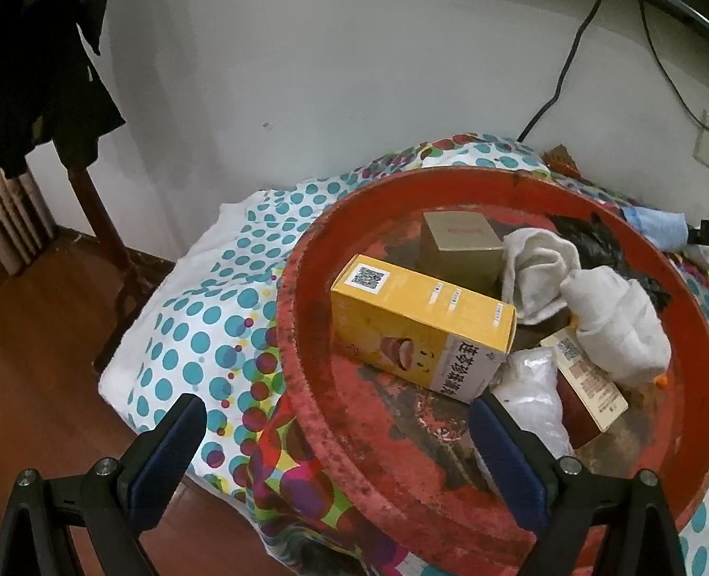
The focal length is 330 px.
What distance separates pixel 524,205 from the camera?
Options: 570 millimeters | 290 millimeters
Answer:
290 millimeters
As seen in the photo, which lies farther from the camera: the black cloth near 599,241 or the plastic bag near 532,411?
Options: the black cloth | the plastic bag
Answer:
the black cloth
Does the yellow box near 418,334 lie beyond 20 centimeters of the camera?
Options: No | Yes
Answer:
No
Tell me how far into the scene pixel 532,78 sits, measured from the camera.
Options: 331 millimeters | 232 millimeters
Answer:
331 millimeters
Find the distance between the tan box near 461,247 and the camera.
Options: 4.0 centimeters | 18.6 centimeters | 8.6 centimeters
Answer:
18.6 centimeters
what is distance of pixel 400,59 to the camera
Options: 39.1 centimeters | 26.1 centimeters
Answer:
39.1 centimeters
